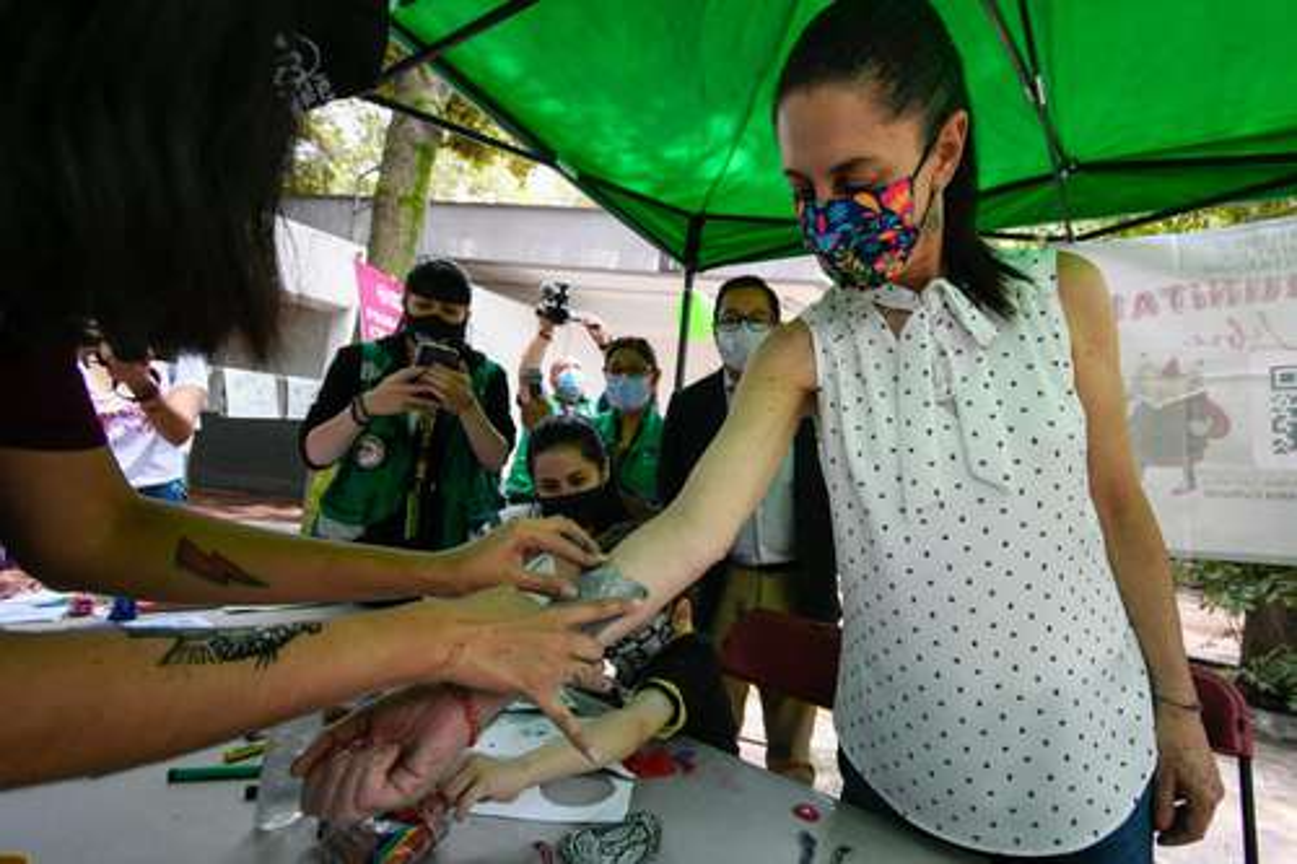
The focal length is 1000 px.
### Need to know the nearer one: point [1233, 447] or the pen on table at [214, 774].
the pen on table at [214, 774]

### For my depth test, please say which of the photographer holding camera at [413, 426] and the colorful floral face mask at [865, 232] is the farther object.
the photographer holding camera

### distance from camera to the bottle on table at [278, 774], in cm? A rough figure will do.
109 cm

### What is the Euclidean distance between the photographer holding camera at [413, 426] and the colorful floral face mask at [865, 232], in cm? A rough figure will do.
146 cm

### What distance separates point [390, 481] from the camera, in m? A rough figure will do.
2.26 m

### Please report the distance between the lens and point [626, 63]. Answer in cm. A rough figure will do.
240 cm

